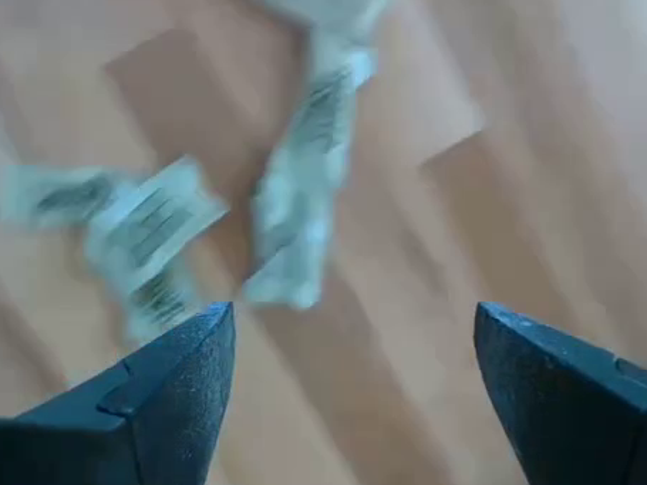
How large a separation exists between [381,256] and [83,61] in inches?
5.92

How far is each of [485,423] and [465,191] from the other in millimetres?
116

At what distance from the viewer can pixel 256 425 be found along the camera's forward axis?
0.219 metres

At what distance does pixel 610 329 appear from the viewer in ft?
0.753

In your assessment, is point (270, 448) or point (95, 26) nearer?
point (95, 26)

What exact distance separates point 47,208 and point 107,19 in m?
0.081

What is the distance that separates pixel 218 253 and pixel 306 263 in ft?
0.128

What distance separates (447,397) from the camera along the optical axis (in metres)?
0.227

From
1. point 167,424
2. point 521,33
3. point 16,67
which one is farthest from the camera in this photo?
point 521,33

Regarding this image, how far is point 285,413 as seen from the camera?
219 mm

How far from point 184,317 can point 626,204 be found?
213 mm

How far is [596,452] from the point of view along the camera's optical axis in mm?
68

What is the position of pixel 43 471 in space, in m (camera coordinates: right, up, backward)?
(-0.026, -0.021, -0.043)

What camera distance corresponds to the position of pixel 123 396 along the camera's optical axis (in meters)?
0.064

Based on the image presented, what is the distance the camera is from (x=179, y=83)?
0.192 meters

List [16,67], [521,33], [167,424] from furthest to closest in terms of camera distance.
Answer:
[521,33]
[16,67]
[167,424]

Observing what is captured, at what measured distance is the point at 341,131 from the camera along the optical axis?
199mm

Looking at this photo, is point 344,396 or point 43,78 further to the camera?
point 344,396

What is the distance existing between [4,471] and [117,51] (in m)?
0.187

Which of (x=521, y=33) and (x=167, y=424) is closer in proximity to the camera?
(x=167, y=424)

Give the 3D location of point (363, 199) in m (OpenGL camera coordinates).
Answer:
(0.018, 0.019, -0.207)

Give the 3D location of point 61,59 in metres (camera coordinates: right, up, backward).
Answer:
(-0.106, 0.075, -0.186)

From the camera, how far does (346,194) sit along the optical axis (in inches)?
8.13
